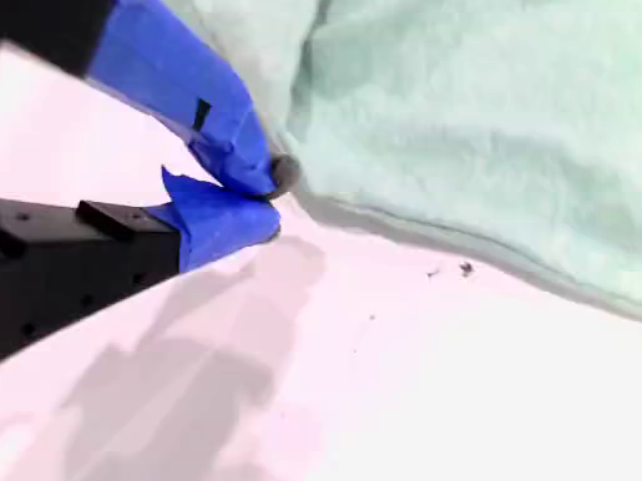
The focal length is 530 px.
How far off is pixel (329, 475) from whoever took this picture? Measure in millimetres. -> 133 millimetres
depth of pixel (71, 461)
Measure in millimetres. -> 154 millimetres
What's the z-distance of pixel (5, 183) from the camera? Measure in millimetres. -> 214 millimetres
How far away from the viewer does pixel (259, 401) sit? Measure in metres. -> 0.146 metres
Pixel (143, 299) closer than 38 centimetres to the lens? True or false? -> true
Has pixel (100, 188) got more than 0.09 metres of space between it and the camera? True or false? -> true
